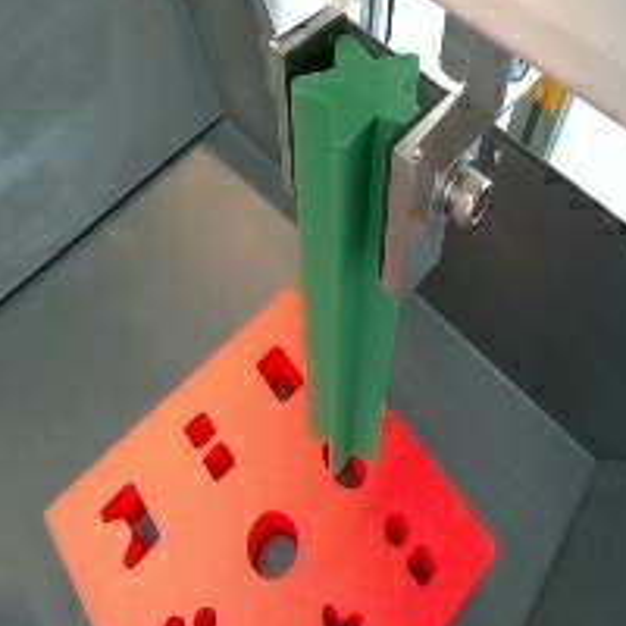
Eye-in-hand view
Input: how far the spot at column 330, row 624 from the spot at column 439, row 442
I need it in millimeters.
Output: I'd say 151 millimeters.
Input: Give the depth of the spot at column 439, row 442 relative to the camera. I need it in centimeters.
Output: It's about 42.7 centimeters away.
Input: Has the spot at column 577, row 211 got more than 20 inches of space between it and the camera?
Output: no
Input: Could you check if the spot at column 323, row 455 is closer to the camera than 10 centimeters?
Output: no
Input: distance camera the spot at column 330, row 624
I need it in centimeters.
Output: The spot at column 330, row 624 sits about 34.8 centimeters away.
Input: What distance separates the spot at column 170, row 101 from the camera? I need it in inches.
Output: Depth: 21.9 inches.
